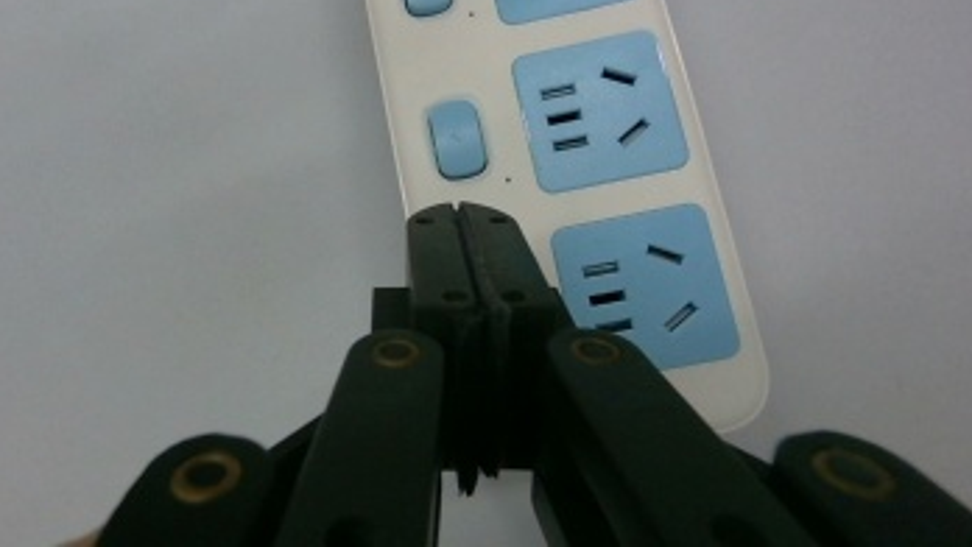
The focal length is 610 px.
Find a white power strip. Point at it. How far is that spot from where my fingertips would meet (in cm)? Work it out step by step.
Where the fingertips would meet: at (459, 252), depth ≈ 11.4 cm
White power strip: at (596, 129), depth ≈ 13.9 cm
Forward = object depth − fingertip depth = 13.9 − 11.4 = 2.5 cm
Right of the fingertips ≈ 3.4 cm
Down from the fingertips ≈ -2.6 cm
Straight-line distance = √(forward² + right² + down²) = √(2.5² + 3.4² + (-2.6)²) = 5.0 cm
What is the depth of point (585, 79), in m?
0.14
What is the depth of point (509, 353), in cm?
7.8
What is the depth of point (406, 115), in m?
0.15
